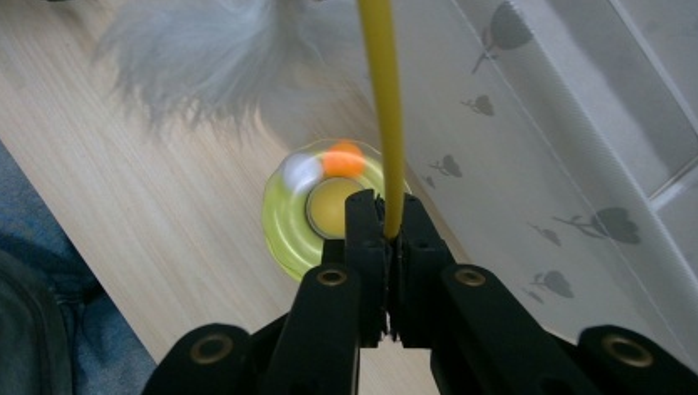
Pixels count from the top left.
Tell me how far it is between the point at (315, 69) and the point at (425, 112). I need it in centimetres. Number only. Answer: 13.4
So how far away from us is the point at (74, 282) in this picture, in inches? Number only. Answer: 14.5
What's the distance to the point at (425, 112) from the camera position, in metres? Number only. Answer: 0.241
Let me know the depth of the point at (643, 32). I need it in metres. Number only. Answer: 0.362
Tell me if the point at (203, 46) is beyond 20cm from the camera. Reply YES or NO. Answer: YES.
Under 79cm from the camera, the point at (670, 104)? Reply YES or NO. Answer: YES.
